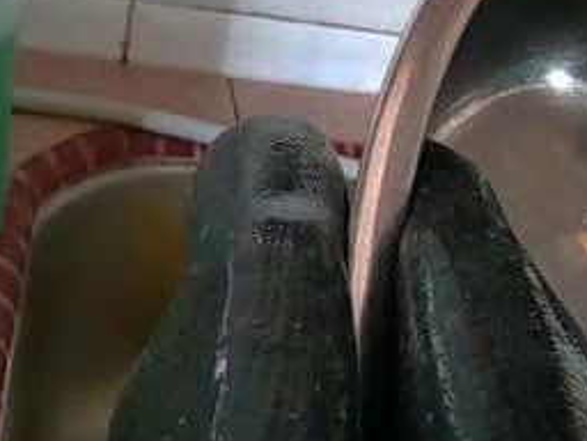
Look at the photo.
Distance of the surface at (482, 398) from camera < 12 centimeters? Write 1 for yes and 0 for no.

1

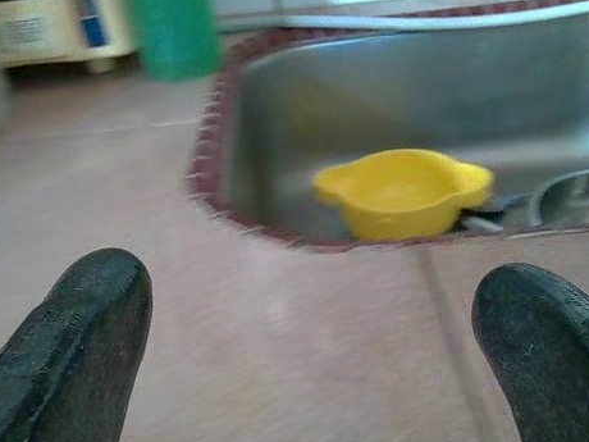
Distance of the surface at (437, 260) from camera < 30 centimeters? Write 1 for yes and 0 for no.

1

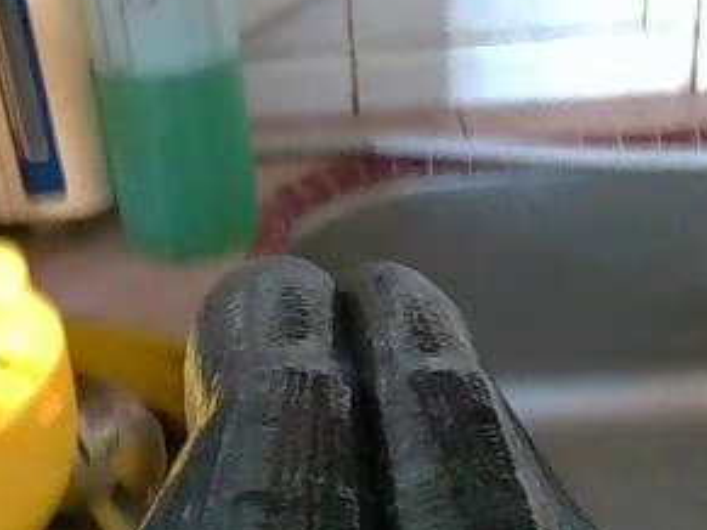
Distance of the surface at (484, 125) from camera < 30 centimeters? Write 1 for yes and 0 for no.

0

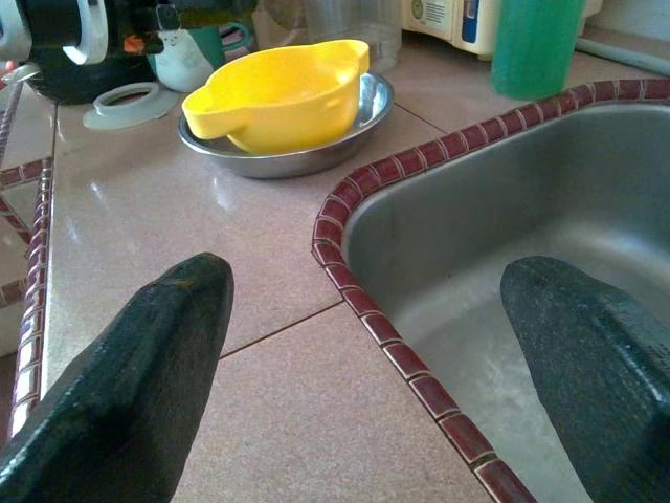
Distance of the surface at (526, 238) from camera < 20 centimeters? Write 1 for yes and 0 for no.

0

